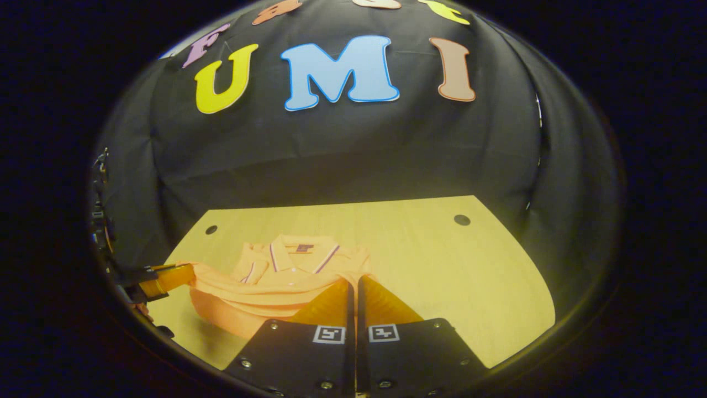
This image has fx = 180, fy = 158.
Okay, pixel (246, 243) versus pixel (315, 223): which one's closer to the camera? pixel (246, 243)
Compare the depth of pixel (322, 215) and pixel (476, 241); which is closer to the camera? pixel (476, 241)
Work out how much farther pixel (257, 208) lies from the camera than pixel (470, 300) does. 354 mm
How much distance separates the camera from pixel (326, 79)? 392 mm
